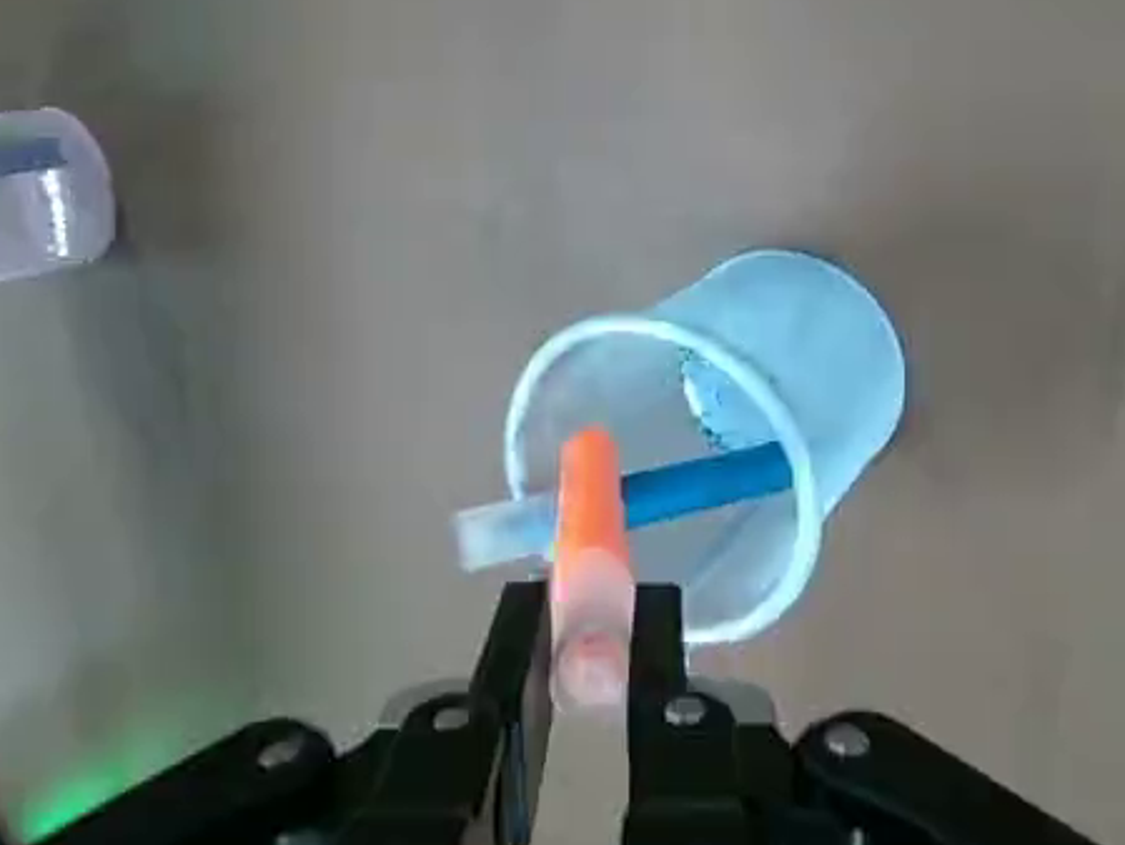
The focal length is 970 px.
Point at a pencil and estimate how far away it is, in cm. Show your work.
Location: (587, 537)
Opposite edges: (554, 567), (630, 567)
Span in the image = 630 - 554 = 76 px
True span ~ 1.3 cm
Distance = focal length * true span / span in the image = 970 * 1.3 / 76 = 16.6 cm
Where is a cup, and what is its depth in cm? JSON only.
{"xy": [820, 362], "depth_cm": 26.0}
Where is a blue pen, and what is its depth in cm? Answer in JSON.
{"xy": [680, 492], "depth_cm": 22.1}
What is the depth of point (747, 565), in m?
0.257
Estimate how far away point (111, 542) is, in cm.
56.0
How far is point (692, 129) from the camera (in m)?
0.321
